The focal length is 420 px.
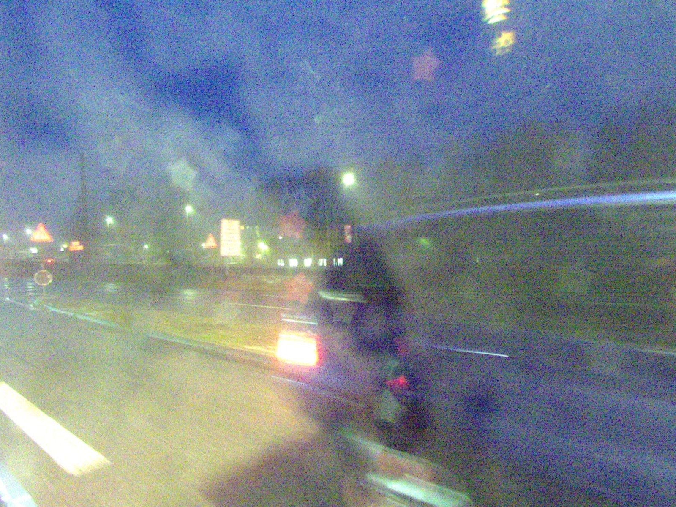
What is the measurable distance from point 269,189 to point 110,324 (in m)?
61.5

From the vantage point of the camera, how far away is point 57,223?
17.2 metres

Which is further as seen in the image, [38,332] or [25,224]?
[25,224]

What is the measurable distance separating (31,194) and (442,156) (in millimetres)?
19592

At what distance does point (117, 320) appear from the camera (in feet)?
32.9

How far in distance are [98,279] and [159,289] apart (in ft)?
39.0

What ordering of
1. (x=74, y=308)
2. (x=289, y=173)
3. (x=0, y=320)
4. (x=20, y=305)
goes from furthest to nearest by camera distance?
(x=289, y=173) > (x=20, y=305) > (x=74, y=308) > (x=0, y=320)

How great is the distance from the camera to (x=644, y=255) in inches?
64.0

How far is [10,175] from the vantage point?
53.0 feet

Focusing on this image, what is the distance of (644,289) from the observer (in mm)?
1503

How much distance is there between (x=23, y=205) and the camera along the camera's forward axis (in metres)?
16.5

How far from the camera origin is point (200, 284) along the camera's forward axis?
2256 centimetres

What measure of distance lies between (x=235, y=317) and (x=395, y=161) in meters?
9.72

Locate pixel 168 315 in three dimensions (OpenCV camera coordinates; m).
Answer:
(-4.44, 1.57, 10.84)

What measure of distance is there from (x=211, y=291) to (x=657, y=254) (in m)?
20.7

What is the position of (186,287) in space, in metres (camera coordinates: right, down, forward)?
(-8.26, 1.83, 22.64)

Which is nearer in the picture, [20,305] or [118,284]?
[20,305]

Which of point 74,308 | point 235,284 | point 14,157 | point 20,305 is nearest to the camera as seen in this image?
point 74,308

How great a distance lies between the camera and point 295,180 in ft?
226

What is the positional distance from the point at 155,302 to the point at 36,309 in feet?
12.5

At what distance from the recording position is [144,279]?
27810mm

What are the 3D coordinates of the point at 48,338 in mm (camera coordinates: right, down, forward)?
(-5868, 1664, 8301)

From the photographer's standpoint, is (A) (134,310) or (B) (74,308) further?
(B) (74,308)
